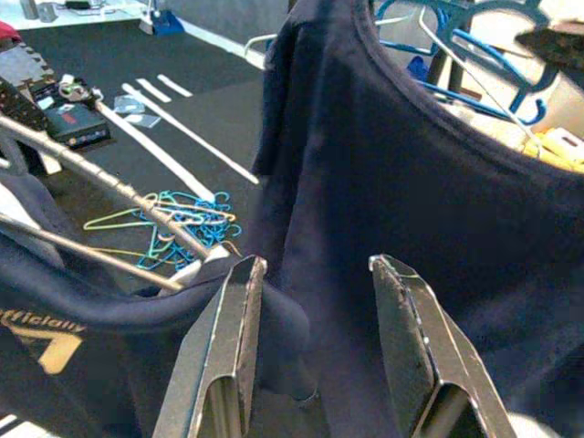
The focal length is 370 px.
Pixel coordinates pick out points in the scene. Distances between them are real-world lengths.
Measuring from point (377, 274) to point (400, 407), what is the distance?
3.6 cm

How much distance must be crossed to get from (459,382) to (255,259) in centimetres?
6.1

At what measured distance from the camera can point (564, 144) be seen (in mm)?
1274

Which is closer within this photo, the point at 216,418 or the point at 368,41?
the point at 216,418

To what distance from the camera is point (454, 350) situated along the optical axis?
0.235 ft

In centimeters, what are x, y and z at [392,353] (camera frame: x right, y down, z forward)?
(2.4, 3.3, 8.8)

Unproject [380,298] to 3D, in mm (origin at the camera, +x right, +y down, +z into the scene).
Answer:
(24, 22, 100)

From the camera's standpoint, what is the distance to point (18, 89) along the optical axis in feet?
3.397

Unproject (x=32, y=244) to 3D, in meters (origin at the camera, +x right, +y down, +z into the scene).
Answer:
(-0.172, 0.016, 0.237)

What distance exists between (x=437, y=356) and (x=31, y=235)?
24.6 cm

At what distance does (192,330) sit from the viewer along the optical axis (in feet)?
0.260

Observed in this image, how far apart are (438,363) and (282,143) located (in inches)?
11.26

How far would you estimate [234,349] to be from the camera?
7.3 cm

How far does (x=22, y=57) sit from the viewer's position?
112.8 centimetres

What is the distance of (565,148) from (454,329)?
1511 mm

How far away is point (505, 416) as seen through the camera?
0.210 feet

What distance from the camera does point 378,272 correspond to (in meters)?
0.105

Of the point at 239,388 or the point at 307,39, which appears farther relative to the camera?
the point at 307,39

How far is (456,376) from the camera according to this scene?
0.067 metres

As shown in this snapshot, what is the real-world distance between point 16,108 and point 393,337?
124.7cm
